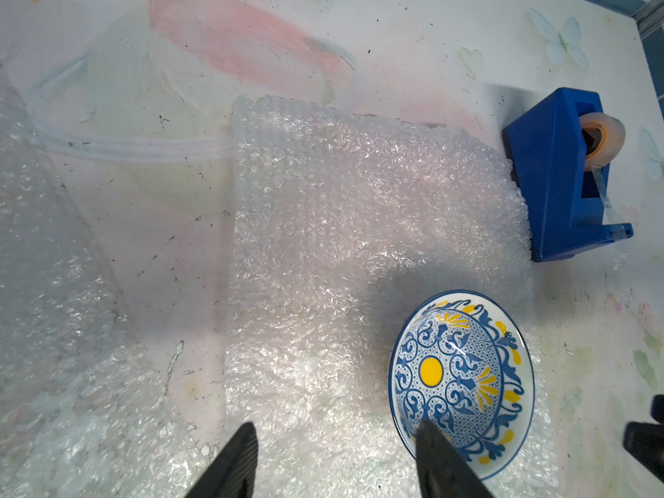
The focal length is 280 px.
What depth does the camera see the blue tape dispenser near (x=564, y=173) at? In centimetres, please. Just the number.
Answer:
27.2
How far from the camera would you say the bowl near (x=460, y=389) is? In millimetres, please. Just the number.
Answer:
229
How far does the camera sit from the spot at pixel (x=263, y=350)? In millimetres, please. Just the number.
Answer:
204
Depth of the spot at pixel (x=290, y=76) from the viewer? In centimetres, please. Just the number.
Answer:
26.2
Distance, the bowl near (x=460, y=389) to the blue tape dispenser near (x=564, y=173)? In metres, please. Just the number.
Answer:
0.220
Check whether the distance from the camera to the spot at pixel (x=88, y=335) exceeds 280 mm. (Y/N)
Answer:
N
